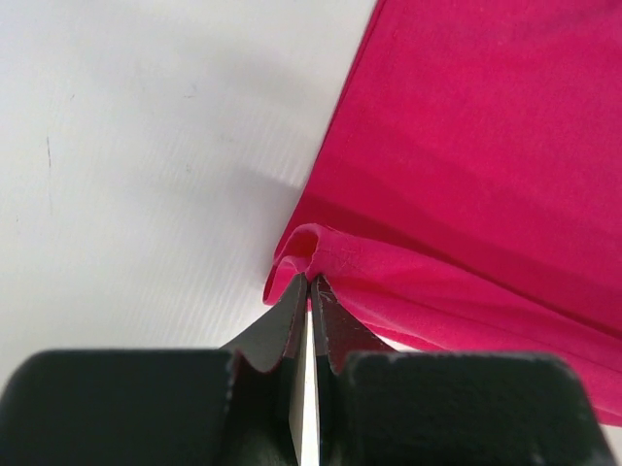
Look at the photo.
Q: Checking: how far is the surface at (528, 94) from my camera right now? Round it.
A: 23 cm
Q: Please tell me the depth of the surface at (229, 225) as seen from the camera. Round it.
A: 23 cm
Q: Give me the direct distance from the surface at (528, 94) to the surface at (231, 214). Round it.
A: 19 cm
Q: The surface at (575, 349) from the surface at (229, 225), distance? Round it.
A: 24 cm
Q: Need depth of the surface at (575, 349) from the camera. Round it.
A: 26 cm
